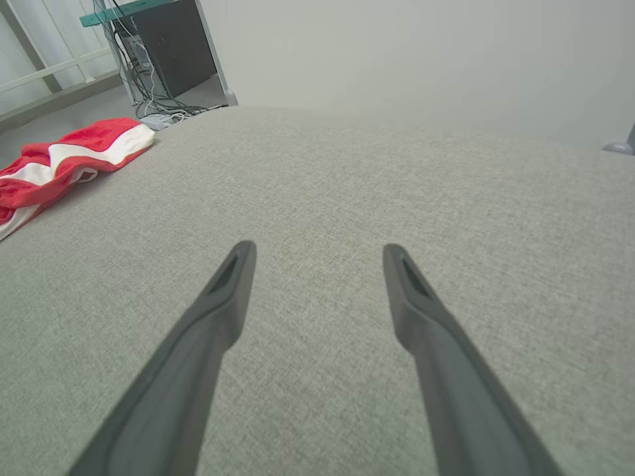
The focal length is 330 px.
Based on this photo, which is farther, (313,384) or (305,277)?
(305,277)

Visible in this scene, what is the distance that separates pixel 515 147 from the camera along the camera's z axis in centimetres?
28.1

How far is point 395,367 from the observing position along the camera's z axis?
5.61 inches

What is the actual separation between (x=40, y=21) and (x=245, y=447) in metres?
3.507

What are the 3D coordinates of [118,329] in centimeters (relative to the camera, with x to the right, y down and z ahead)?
(-11.8, 5.4, 19.2)

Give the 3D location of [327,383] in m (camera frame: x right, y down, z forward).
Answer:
(0.004, 0.064, 0.144)

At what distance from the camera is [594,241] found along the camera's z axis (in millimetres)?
176

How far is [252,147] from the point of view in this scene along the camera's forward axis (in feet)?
1.172

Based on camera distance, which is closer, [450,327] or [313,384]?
[450,327]

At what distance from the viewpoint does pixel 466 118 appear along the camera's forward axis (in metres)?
0.596

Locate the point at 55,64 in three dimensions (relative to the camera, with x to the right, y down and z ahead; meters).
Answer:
(-2.152, -1.429, 2.603)

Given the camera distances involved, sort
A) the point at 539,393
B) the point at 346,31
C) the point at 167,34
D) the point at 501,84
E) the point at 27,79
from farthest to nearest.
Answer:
the point at 27,79
the point at 167,34
the point at 346,31
the point at 501,84
the point at 539,393

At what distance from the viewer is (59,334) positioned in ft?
0.663

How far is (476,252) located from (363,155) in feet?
0.508

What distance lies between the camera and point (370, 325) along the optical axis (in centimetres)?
16.0

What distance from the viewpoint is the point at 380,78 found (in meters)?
0.670

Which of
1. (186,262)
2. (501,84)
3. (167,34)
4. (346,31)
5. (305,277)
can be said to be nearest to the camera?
(305,277)

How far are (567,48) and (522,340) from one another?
1.672 ft

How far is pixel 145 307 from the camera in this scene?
0.655ft

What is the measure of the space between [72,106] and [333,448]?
11.886 ft

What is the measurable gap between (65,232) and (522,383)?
36.2cm

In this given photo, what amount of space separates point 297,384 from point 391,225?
4.56 inches

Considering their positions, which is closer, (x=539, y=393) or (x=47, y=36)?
(x=539, y=393)
